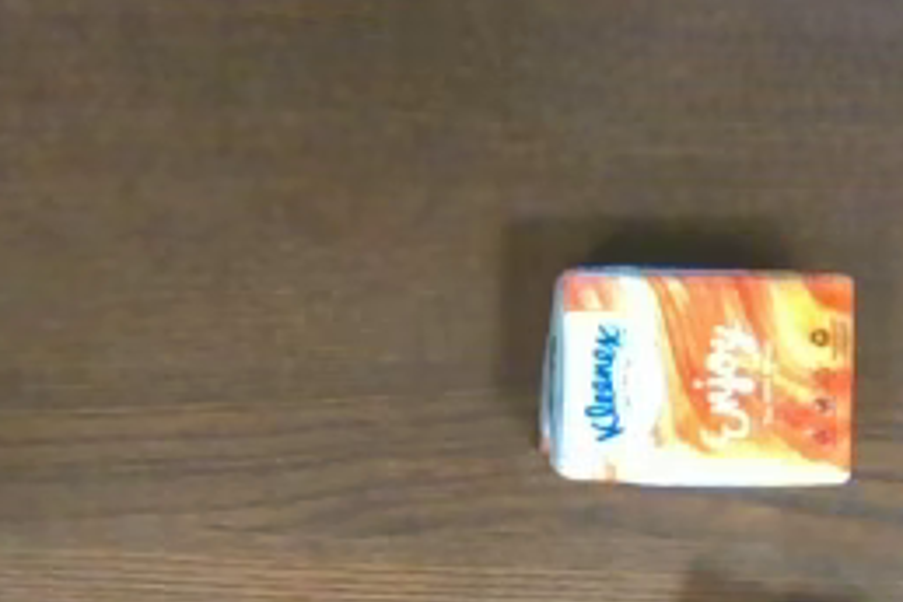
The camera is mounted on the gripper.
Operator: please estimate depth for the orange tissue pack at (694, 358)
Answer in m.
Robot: 0.290 m.
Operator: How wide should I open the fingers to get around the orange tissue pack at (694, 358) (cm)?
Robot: 5.5 cm.
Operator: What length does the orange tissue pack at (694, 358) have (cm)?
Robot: 7.7 cm.
